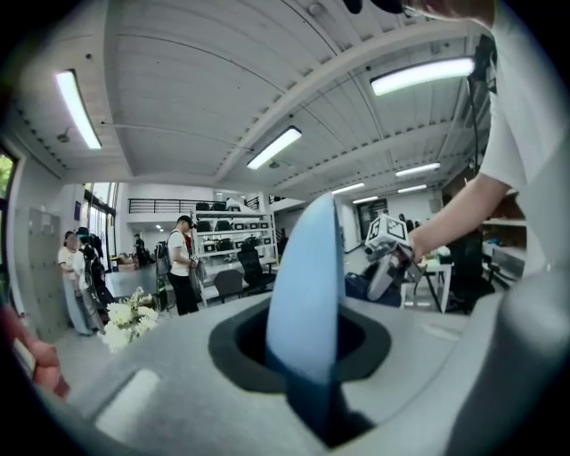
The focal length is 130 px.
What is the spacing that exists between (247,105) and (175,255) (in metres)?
2.098

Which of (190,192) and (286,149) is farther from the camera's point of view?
(190,192)

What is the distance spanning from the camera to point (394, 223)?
263 mm

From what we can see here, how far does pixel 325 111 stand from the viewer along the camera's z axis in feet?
5.342

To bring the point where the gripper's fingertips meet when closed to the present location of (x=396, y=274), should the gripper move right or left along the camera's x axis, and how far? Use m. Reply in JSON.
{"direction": "right", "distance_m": 0.218}

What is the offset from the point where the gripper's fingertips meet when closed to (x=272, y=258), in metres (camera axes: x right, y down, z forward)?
(-0.510, 0.806, 3.365)

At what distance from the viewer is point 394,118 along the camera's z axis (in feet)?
5.353

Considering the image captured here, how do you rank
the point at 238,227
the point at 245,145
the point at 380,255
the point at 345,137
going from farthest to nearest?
the point at 238,227 > the point at 345,137 > the point at 245,145 > the point at 380,255

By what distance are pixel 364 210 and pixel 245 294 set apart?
492.6 cm

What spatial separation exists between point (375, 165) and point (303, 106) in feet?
9.682

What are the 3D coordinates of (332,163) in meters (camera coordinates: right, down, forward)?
(1.003, -1.557, 3.074)

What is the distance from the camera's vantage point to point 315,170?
3375 millimetres

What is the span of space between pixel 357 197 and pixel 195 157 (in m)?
5.073

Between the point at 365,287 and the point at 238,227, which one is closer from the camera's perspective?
the point at 365,287

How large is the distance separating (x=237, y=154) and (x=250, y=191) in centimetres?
157.3

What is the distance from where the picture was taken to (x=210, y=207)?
265.2 cm

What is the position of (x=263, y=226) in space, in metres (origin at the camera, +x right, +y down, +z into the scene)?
(-0.755, 0.009, 3.475)

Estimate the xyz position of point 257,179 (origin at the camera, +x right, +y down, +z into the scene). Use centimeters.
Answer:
(-95.3, -131.2, 357.8)

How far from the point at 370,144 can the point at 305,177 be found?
1.833 m

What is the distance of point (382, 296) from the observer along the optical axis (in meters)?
0.212

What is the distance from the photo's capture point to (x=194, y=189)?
4788 mm

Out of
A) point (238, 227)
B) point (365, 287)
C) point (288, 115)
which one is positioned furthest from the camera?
point (238, 227)

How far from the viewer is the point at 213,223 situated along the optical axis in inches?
102.18

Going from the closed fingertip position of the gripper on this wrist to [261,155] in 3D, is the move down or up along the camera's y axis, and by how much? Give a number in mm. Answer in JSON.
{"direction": "up", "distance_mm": 1198}

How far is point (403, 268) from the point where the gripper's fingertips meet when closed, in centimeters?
27.1

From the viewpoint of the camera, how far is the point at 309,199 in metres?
4.841

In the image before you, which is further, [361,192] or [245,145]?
[361,192]
